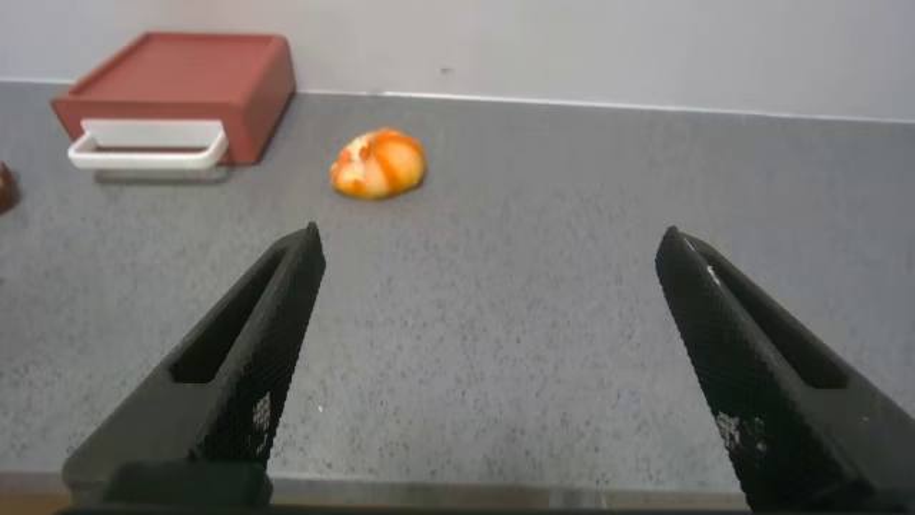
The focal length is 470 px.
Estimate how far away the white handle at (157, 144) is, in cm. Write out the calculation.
True size ≈ 15.7 cm
Opposite edges: (73, 144), (226, 145)
Apparent size = √((226 − 73)² + (145 − 144)²) = 153 px
Distance from the camera = focal length × true size / apparent size = 470 × 15.7 / 153 = 48.2 cm
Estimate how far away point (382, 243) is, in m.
0.455
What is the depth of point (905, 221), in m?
0.510
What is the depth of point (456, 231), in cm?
47.3
